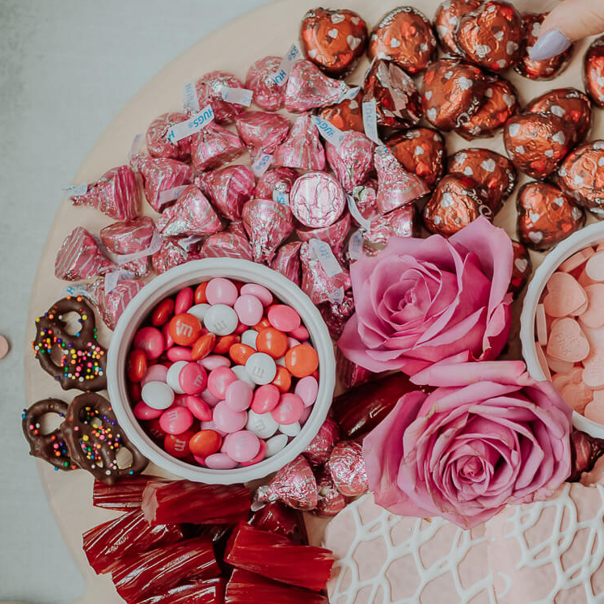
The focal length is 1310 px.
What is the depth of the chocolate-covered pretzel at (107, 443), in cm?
59.3
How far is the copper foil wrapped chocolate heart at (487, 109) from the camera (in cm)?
60.7
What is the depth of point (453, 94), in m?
0.601
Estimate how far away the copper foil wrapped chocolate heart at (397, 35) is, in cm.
60.6
